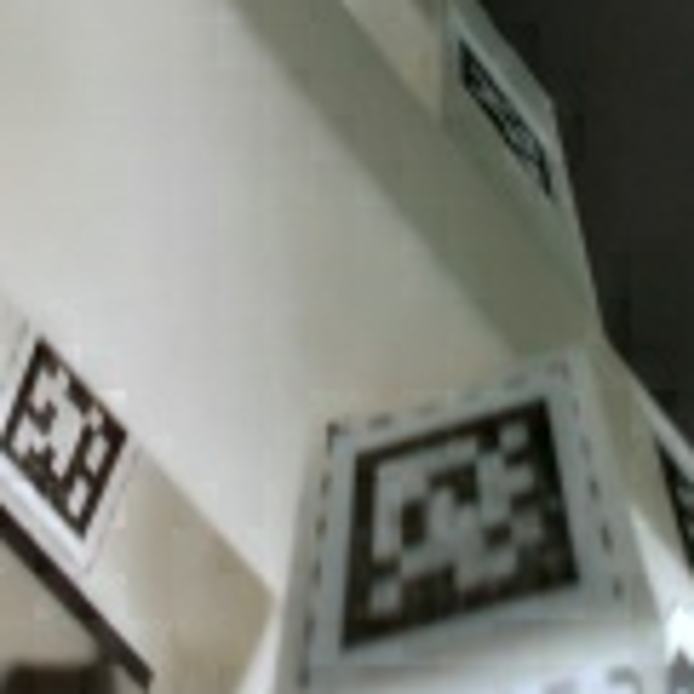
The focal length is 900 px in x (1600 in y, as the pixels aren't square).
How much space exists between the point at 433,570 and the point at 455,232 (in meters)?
0.033

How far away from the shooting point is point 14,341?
18.8cm

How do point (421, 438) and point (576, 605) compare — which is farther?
point (421, 438)

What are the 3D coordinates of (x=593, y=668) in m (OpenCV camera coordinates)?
(0.018, 0.014, 0.068)

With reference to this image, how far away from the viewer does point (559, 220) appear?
14.9 cm

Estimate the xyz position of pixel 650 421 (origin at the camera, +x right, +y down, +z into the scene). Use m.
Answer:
(0.042, 0.006, 0.123)

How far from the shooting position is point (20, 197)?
99 millimetres

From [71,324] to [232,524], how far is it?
0.071ft

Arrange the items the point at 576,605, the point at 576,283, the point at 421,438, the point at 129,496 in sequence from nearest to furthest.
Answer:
the point at 576,605
the point at 421,438
the point at 576,283
the point at 129,496

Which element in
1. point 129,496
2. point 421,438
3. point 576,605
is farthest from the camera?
point 129,496

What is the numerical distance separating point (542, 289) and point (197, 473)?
0.150 ft

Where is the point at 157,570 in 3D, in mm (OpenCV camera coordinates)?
(-40, 27, 198)

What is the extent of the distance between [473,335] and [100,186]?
4.1 cm

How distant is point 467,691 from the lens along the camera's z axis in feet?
0.227

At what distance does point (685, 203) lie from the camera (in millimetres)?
195

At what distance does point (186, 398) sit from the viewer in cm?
10.2

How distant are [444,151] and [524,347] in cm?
2.3

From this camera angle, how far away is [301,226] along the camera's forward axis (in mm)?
96

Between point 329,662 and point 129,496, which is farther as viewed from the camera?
point 129,496

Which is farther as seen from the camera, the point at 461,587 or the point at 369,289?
the point at 369,289

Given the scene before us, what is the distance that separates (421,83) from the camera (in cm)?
14.8

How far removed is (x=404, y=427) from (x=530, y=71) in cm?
11.0

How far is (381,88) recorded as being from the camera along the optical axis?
0.372ft
